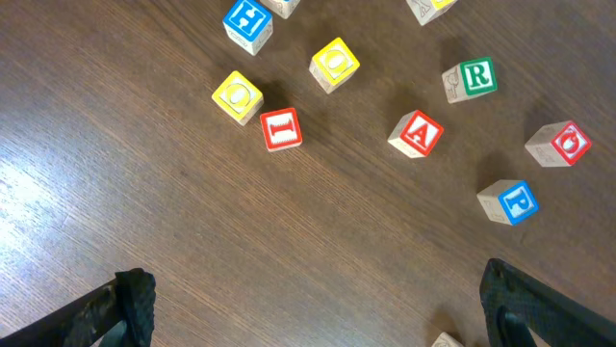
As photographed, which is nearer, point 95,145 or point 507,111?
point 95,145

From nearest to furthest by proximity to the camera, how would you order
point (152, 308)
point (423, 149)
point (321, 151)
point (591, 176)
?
point (152, 308) → point (423, 149) → point (321, 151) → point (591, 176)

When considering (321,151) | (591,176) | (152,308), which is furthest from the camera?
(591,176)

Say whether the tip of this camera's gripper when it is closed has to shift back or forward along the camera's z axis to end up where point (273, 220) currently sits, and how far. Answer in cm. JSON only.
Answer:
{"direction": "forward", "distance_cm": 19.2}

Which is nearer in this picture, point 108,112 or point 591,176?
point 108,112

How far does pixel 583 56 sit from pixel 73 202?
509 mm

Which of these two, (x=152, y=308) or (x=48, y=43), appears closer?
(x=152, y=308)

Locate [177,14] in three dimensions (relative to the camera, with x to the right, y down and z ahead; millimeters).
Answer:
(-119, -144, 280)

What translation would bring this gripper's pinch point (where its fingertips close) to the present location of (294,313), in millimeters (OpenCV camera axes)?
(-13, 96, 194)

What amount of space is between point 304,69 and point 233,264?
19.0 centimetres

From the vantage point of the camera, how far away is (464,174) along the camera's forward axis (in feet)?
0.993

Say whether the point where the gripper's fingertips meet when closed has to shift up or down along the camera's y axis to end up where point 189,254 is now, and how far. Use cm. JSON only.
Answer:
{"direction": "down", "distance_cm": 3.9}

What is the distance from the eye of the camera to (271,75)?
0.943 feet

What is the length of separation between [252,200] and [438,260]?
0.613 feet

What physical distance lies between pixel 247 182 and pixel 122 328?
21.4 centimetres

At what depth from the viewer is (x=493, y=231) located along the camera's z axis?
1.001ft

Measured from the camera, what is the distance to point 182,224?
28.0 centimetres

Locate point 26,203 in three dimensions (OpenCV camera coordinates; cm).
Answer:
(-24.6, 2.6, 26.9)

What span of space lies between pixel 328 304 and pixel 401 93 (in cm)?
21.1

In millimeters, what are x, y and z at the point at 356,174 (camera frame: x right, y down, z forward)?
(45, 1, 294)

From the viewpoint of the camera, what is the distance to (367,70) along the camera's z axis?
0.968 ft

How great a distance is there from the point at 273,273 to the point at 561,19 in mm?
379

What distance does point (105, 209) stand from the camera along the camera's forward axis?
0.275 metres

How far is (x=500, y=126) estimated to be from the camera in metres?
0.306

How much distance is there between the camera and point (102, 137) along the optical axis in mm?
274

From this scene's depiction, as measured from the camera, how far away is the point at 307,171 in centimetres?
29.0

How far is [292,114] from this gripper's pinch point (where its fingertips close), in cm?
18.3
